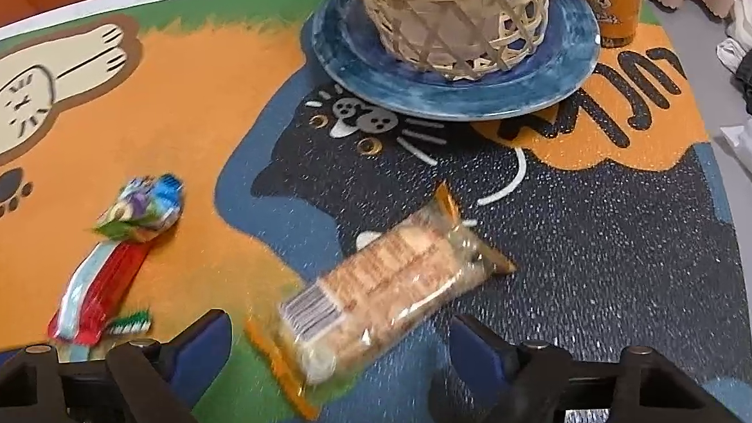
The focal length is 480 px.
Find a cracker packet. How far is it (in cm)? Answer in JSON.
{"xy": [344, 320], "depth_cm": 17.6}
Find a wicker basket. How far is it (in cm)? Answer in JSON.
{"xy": [461, 24], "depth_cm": 19.9}
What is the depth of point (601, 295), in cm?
18.2
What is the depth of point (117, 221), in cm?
21.5
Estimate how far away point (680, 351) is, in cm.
16.0
